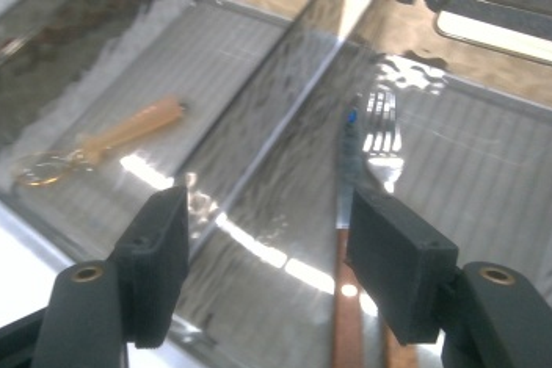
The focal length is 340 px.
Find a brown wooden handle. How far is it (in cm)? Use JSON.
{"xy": [163, 113], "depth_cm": 25.7}
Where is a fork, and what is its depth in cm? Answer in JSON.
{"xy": [383, 144], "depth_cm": 24.0}
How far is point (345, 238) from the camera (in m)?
0.212
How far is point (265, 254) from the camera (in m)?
0.213
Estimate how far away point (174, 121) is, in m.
0.269
